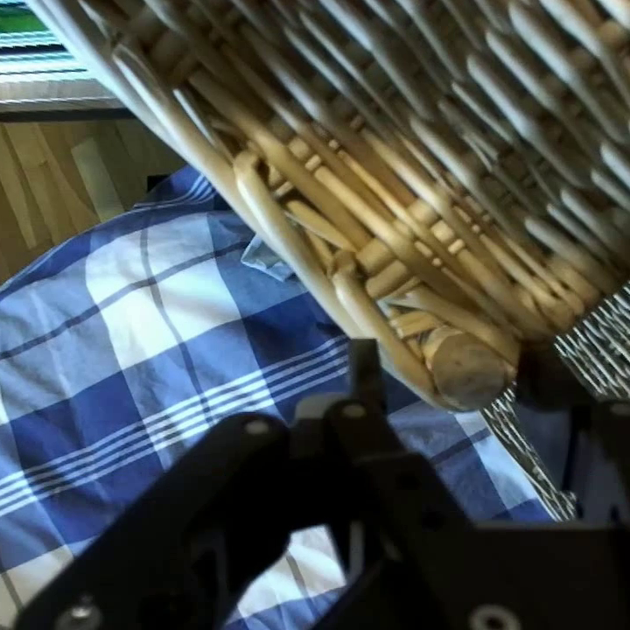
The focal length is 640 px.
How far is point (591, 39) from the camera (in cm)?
16.2
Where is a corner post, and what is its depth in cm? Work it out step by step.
Location: (470, 370)
Edges: (432, 337), (494, 399)
Apparent size = √((494 − 432)² + (399 − 337)²) = 88 px
Physical size ≈ 2.3 cm
Depth = focal length × physical size ÷ apparent size = 640 × 2.3 ÷ 88 = 16.7 cm
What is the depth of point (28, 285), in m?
0.783
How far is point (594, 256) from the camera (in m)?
0.173
